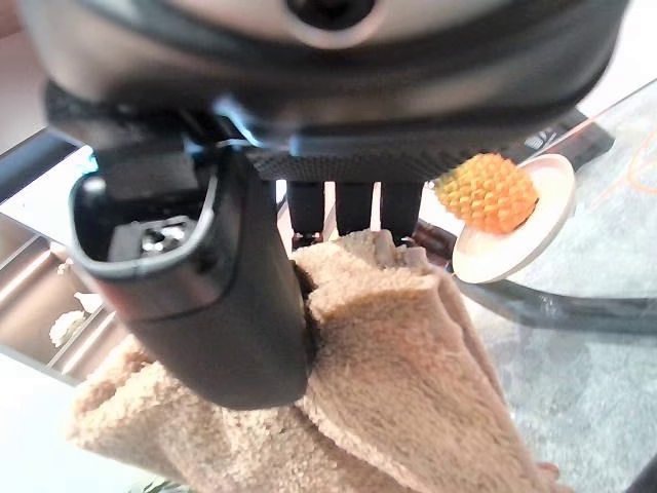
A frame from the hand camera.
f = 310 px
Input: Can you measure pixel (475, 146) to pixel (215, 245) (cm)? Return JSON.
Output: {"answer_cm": 5.4}
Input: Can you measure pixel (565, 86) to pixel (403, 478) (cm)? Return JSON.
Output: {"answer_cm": 9.5}
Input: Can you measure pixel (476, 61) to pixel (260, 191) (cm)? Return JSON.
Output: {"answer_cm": 4.8}
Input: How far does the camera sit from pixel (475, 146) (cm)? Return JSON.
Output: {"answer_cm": 5.9}
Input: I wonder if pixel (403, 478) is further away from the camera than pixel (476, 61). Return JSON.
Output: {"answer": true}
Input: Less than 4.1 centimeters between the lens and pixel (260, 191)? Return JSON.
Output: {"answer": false}
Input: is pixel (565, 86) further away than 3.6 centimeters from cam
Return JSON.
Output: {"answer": true}
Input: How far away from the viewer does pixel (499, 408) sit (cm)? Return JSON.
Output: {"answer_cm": 8.8}
